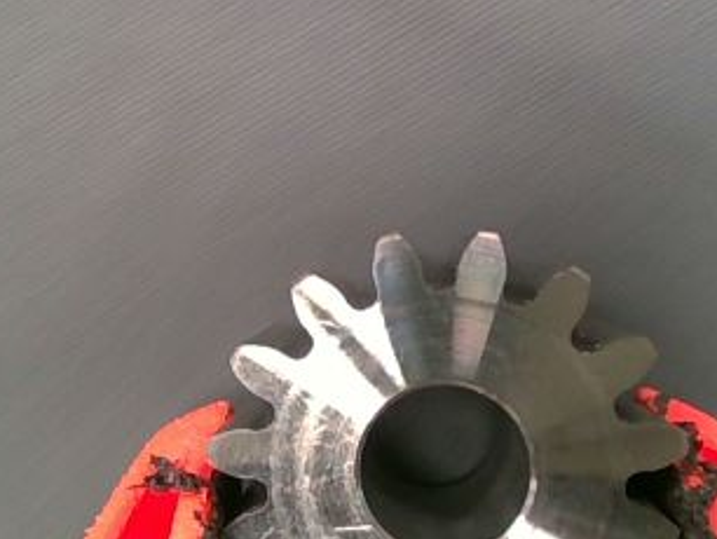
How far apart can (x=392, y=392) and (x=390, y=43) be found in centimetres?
4.3

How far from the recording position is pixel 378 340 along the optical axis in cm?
8.0

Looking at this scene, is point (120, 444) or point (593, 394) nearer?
point (593, 394)

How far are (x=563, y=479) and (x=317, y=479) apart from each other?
0.069 ft

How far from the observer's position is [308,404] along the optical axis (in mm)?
80

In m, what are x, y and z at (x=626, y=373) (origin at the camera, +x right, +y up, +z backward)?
(0.024, -0.009, -0.081)

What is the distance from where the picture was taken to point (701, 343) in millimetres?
101

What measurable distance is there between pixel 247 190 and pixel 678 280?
5.0 centimetres

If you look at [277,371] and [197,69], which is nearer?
[277,371]

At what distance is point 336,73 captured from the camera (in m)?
0.10

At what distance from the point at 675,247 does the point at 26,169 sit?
74 mm

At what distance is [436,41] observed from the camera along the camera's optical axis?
0.10 meters

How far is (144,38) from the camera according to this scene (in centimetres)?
10.2

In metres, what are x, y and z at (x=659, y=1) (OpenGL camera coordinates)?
(0.035, 0.031, -0.101)

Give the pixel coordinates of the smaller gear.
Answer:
(439, 465)

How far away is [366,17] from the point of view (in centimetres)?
10.1

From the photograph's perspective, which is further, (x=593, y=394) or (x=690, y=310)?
(x=690, y=310)

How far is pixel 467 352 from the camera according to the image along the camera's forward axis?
7.9 cm
